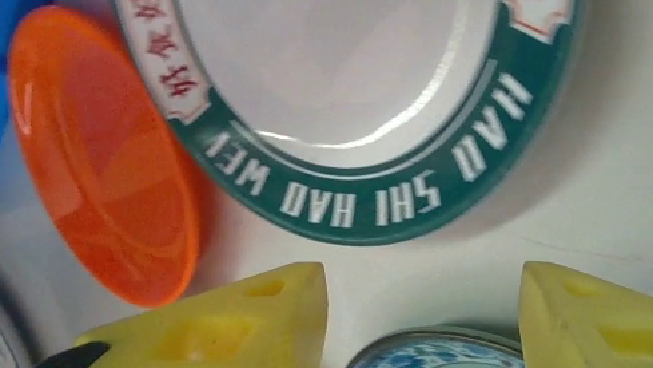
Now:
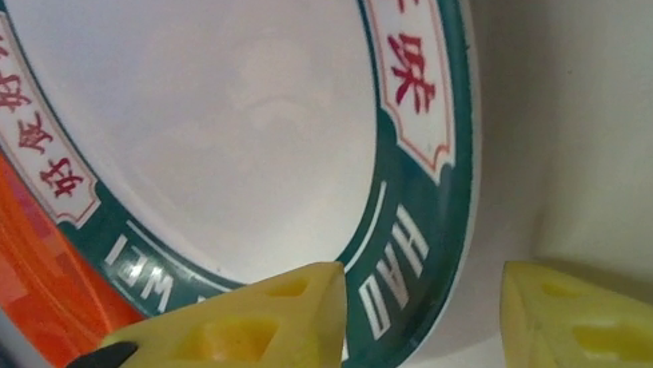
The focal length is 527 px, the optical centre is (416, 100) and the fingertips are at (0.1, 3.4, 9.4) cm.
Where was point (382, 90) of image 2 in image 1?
out of view
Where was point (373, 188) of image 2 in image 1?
[479, 68]
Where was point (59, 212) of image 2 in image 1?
[171, 110]
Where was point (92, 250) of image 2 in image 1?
[195, 144]
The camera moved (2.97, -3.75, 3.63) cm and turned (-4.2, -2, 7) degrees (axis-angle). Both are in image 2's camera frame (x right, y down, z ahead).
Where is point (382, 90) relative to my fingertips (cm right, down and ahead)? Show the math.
Match in image 1: out of view, so can't triangulate
Depth ≈ 8.0 cm
Right of the camera = (x - centre x) * depth / focal length = (382 - 416) * 8.0 / 527 = -0.5 cm
Down from the camera = (y - centre y) * depth / focal length = (90 - 100) * 8.0 / 527 = -0.2 cm
From the fingertips = (right, down, depth) - fingertips = (-0.5, -0.2, 8.0) - (0.1, 3.4, 9.4) = (-0.6, -3.6, -1.4) cm
Between the fingers? no
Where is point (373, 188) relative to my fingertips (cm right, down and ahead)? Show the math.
Match in image 1: (479, 68)
Lens distortion: small
Corrected for the turn = (479, 68) rotated by (4.2, 2, -7) degrees = (491, 20)
Parallax in y = 20 - 188 = -168 px
Pixels from centre = 20 - 100 = -80 px
Depth = (focal length * move down - pixels from centre * move ahead) / parallax = (527 * (-3.75) - (-80) * 3.63) / (-168) = (-1976.25 - (-290.4)) / (-168) = -1685.85 / (-168) = 10.0 cm
Right of the camera = (x - centre x) * depth / focal length = (373 - 416) * 10.0 / 527 = -0.8 cm
Down from the camera = (y - centre y) * depth / focal length = (188 - 100) * 10.0 / 527 = 1.7 cm
From the fingertips = (right, down, depth) - fingertips = (-0.8, 1.7, 10.0) - (0.1, 3.4, 9.4) = (-0.9, -1.7, 0.6) cm
Between the fingers? maybe
